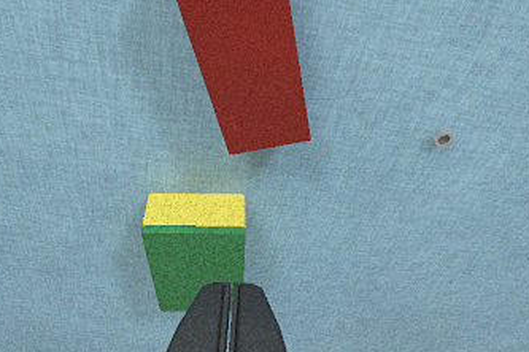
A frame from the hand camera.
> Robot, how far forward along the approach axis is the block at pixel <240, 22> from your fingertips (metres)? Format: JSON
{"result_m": 0.110}
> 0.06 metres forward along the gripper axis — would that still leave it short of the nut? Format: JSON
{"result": true}
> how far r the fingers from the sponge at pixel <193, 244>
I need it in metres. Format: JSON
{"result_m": 0.155}
